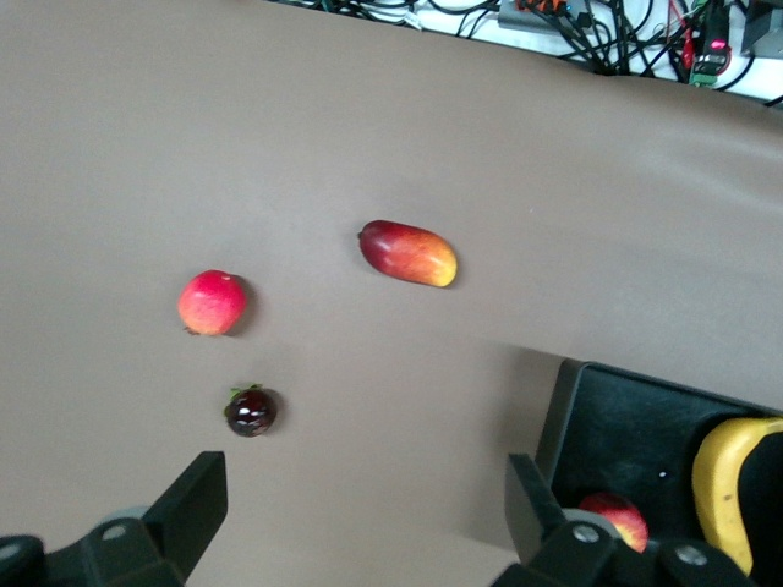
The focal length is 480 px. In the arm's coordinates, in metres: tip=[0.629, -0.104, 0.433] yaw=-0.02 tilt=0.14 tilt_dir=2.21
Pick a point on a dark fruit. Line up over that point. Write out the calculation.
Dark fruit: pixel (250, 411)
Where the gripper would land: (419, 355)
Error right in the image ≈ -0.205 m
Error up in the image ≈ -0.061 m
Image right, in the arm's axes = (cos(yaw), sin(yaw)) = (cos(-0.02), sin(-0.02)) = (1.000, -0.020)
Image up, in the arm's axes = (-sin(yaw), cos(yaw)) = (0.020, 1.000)
Move = error right · image right + error up · image up = -0.205 · (1.000, -0.020) + (-0.061) · (0.020, 1.000) = (-0.206, -0.057) m
Goal = tip + move = (0.629, -0.104) + (-0.206, -0.057) = (0.423, -0.161) m
Distance to move = √((-0.206)² + (-0.057)²) = 0.214 m
Lined up before the move (within 0.02 m)? 0.214 ≥ 0.02, so no
